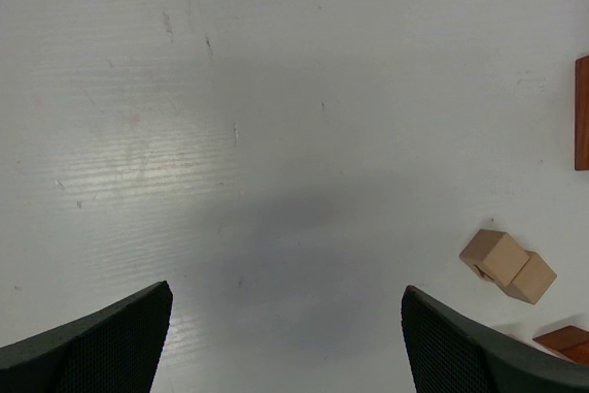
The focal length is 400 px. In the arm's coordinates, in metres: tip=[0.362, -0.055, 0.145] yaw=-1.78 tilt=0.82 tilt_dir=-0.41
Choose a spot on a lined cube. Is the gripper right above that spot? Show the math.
Lined cube: at (493, 256)
Going straight down, the gripper lands at: (251, 253)
Gap right in the picture ≈ 0.175 m
Gap up in the picture ≈ -0.001 m
Picture right, in the arm's axes = (cos(yaw), sin(yaw)) = (cos(-1.78), sin(-1.78)) = (-0.208, -0.978)
Picture up, in the arm's axes = (-sin(yaw), cos(yaw)) = (0.978, -0.208)
Move = gap right × picture right + gap up × picture up = 0.175 × (-0.208, -0.978) + (-0.001) × (0.978, -0.208) = (-0.037, -0.171) m
Goal = tip + move = (0.362, -0.055) + (-0.037, -0.171) = (0.325, -0.226) m
Distance to move = √((-0.037)² + (-0.171)²) = 0.175 m
Lined up (within 0.02 m)? 0.175 ≥ 0.02, so no
